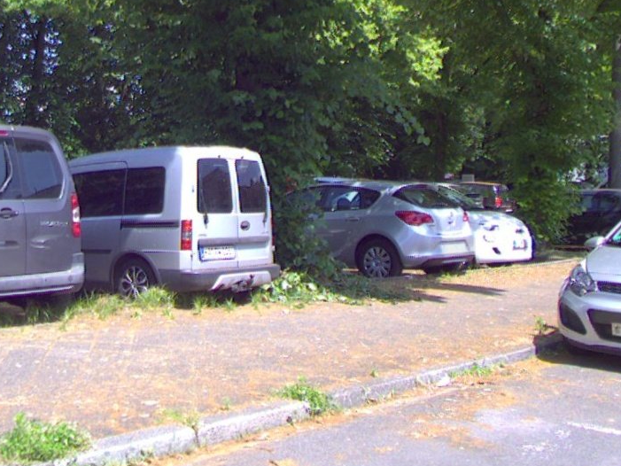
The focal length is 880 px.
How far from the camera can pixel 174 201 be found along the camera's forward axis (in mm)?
8923

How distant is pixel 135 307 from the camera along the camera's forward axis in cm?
862

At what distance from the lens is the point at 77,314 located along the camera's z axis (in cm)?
785

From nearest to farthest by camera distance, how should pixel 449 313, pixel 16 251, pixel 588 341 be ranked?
pixel 16 251 → pixel 588 341 → pixel 449 313

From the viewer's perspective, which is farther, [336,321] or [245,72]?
[245,72]

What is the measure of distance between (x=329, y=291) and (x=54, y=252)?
3.80 metres

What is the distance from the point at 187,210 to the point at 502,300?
4117 millimetres

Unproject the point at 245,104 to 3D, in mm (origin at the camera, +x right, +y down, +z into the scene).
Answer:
(-819, -1583, 11362)

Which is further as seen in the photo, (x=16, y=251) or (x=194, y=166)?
(x=194, y=166)

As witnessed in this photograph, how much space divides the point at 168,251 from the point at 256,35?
302 cm

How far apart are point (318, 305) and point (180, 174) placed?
207cm

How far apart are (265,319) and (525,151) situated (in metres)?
11.5

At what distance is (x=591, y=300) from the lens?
825cm

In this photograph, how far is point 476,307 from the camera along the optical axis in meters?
10.6

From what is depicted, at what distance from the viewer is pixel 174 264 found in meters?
8.88

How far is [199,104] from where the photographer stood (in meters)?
11.2

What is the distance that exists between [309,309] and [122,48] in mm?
4770

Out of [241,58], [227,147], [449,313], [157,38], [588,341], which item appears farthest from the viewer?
[157,38]

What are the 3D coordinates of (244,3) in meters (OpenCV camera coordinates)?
(-0.76, -2.54, 10.15)

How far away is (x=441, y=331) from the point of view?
29.1ft

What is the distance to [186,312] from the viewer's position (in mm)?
8614

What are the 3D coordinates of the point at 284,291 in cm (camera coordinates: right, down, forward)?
(-31, 63, 1009)

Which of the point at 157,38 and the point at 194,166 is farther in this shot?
the point at 157,38
